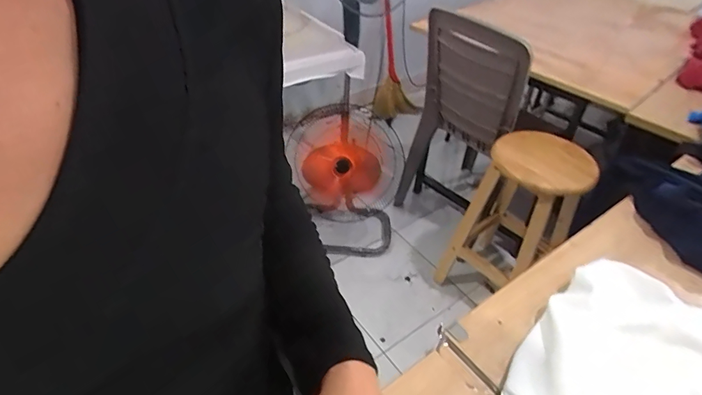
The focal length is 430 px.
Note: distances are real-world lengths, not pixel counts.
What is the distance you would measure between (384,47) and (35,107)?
2.78 metres

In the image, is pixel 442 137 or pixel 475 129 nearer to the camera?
pixel 475 129

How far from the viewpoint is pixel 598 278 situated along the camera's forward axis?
1.972 feet

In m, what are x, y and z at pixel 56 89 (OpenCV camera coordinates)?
(-0.111, -0.041, 0.161)

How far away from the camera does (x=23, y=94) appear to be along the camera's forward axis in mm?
154

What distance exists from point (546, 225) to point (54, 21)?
5.329 feet

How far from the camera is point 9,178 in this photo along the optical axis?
15.7 centimetres

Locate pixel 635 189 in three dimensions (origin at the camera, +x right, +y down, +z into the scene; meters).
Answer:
(0.570, -0.016, 0.854)

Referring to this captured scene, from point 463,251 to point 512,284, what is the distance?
908 mm

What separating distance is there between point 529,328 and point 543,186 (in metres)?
0.72

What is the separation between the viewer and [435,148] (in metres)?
2.83

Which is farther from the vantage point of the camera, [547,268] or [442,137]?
[442,137]

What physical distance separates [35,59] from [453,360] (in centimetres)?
52.5

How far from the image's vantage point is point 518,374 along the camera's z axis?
20.28 inches

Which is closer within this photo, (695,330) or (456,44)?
(695,330)

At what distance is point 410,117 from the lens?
110.24 inches

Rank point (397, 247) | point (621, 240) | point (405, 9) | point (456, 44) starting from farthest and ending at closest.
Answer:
point (405, 9)
point (397, 247)
point (456, 44)
point (621, 240)

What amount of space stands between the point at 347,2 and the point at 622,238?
52.21 inches

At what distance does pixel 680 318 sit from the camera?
0.55m

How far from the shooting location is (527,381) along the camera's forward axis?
0.50m

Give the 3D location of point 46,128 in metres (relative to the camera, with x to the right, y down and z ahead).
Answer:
(-0.115, -0.026, 0.160)

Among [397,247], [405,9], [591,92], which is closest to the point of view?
[591,92]

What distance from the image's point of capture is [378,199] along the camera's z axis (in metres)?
2.19
